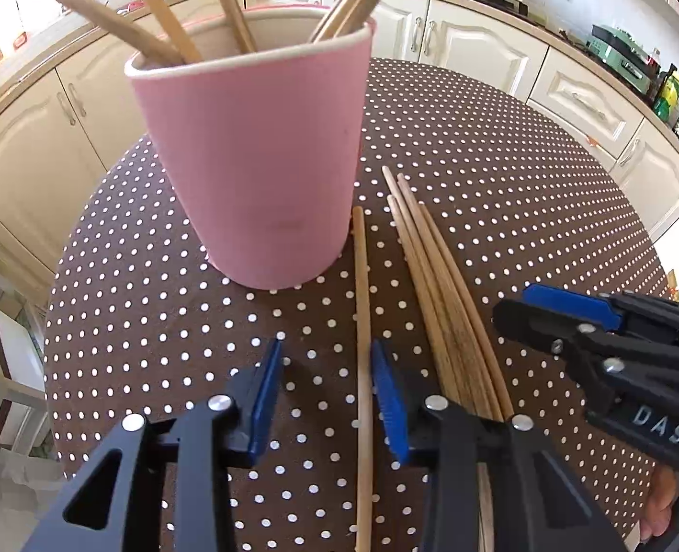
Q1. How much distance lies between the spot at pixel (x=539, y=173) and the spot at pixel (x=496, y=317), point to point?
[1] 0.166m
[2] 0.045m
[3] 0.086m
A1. 1

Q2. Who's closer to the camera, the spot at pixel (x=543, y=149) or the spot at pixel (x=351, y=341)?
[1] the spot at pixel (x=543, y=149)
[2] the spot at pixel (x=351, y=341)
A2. 2

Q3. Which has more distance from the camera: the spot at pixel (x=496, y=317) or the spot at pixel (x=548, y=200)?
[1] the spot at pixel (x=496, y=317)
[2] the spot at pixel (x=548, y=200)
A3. 2

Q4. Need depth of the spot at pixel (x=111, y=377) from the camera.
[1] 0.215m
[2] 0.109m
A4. 2

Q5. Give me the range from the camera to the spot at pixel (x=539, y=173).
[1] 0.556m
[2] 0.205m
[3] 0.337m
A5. 2

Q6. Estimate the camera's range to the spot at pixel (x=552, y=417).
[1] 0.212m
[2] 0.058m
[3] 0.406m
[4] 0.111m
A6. 4

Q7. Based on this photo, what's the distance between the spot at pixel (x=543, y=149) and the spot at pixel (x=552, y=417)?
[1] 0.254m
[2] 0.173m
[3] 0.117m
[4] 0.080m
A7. 1

